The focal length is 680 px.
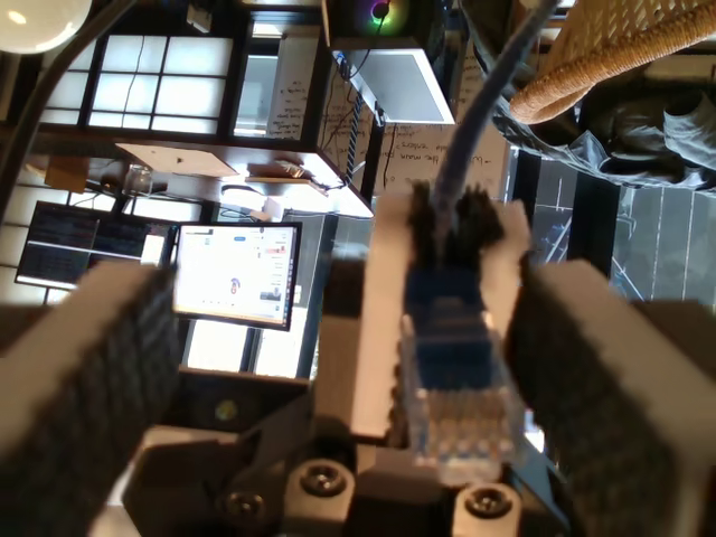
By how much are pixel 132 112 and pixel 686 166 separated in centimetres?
195.8

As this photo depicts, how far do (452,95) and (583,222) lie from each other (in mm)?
735

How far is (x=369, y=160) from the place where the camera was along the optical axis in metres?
2.129

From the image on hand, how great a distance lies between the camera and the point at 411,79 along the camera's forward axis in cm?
175.4

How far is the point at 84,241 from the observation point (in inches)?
91.94

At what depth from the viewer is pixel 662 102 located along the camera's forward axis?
66.42 inches

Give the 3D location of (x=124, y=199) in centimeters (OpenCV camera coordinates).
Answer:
(-79.9, -25.4, 237.4)

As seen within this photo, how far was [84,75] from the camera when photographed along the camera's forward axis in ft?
8.970

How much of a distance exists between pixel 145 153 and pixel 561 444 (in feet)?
6.317

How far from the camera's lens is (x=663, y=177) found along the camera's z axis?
1789 mm

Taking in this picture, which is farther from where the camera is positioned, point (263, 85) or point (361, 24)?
point (263, 85)

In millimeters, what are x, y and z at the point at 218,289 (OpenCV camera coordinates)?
(-436, 52, 2172)

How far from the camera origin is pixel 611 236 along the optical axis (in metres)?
2.415

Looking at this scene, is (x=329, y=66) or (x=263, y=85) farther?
(x=263, y=85)

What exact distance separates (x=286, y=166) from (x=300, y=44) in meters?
0.979

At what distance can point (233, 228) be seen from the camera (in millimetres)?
2170

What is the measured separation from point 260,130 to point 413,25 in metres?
1.123

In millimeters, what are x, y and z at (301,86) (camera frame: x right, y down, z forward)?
(-202, -699, 2565)

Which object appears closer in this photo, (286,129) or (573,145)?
(573,145)

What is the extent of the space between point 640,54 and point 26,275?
2060 mm

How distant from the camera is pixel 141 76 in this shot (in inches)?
105.43
